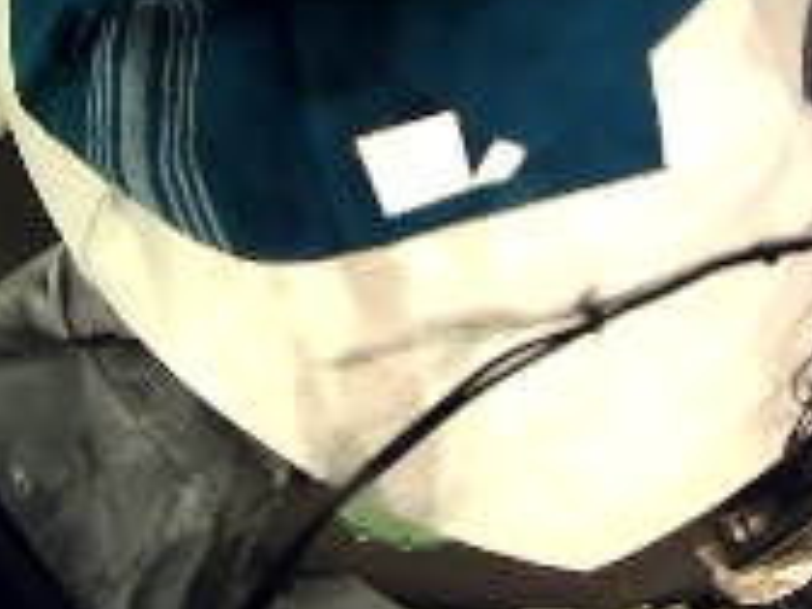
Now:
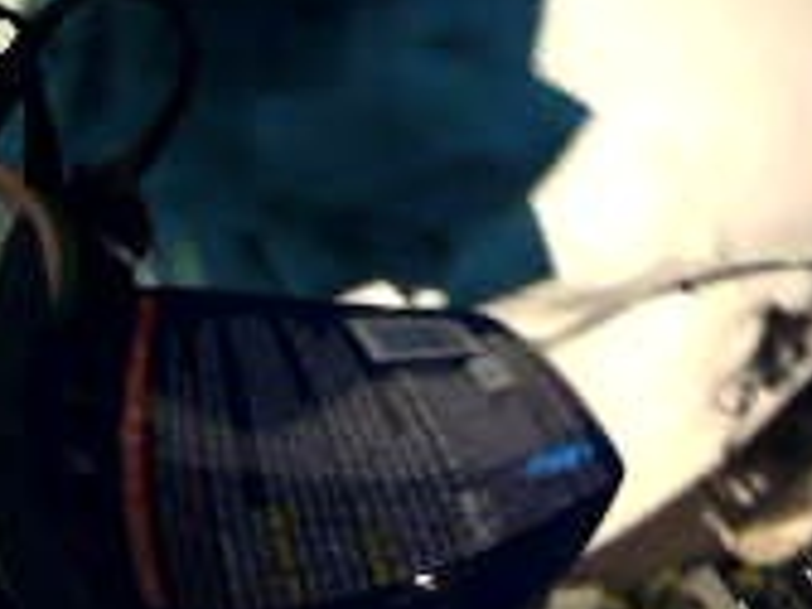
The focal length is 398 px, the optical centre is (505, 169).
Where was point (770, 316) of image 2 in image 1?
out of view
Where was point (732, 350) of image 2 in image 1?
[811, 333]
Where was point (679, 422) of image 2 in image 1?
[737, 418]
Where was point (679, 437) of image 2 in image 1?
[732, 439]
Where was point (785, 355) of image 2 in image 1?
out of view
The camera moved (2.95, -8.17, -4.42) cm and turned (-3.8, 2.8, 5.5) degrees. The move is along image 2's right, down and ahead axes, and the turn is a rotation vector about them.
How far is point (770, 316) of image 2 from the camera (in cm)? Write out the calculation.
Match in image 1: out of view, so can't triangulate
Depth by eye ≈ 30.5 cm
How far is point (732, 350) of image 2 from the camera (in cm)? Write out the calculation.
Match in image 1: (811, 333)
Lens distortion: too large to triangulate
Depth by eye ≈ 31.1 cm
